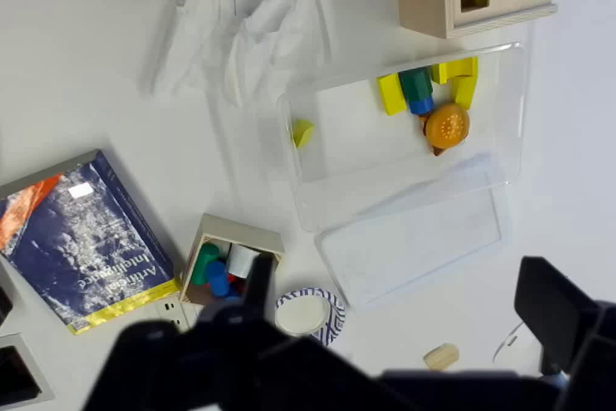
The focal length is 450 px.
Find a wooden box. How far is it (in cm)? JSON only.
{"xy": [446, 19], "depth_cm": 50.8}
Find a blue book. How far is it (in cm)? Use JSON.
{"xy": [58, 219], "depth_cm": 61.6}
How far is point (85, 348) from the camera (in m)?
0.783
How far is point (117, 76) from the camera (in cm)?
58.6
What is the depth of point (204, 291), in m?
0.743
